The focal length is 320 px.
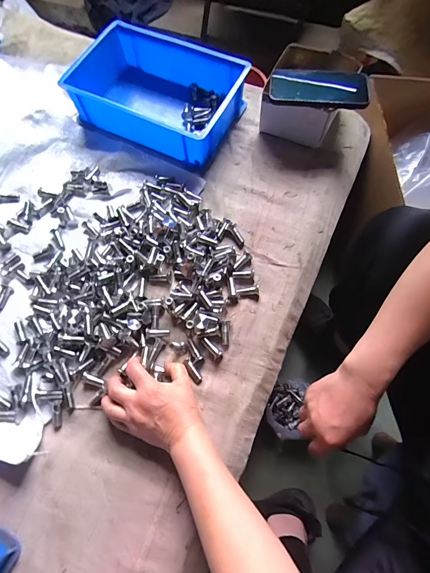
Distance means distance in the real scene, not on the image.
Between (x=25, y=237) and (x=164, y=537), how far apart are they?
49.3cm

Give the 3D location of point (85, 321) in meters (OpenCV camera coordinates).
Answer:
(-0.186, 0.050, 0.454)

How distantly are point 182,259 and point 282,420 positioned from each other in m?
0.382

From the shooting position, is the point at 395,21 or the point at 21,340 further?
the point at 395,21

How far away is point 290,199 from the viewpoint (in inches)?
21.79

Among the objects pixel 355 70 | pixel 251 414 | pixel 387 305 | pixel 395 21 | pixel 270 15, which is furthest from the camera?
pixel 270 15

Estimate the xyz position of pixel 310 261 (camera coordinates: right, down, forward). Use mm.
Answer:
(158, -42, 523)

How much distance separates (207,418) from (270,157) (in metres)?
0.470

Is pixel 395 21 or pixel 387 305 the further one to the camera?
pixel 395 21

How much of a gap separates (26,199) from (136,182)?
202mm

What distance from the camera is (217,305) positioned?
1.573 ft

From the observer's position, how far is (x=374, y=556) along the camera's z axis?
0.387 meters

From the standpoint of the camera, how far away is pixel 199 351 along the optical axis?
1.529ft

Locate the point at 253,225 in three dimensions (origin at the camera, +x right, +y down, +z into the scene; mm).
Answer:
(66, -105, 543)

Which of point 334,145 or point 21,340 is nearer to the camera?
point 21,340

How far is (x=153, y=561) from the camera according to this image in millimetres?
372

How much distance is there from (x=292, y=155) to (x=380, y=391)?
446 millimetres

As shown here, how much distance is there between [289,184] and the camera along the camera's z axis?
57.1cm

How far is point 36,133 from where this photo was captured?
24.43 inches

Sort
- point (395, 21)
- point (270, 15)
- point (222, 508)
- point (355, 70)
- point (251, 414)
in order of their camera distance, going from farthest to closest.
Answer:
point (270, 15) → point (395, 21) → point (355, 70) → point (251, 414) → point (222, 508)

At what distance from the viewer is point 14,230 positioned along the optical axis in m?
0.539

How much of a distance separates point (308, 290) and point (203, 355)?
0.663 feet

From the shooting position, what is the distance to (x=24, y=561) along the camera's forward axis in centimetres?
37.5
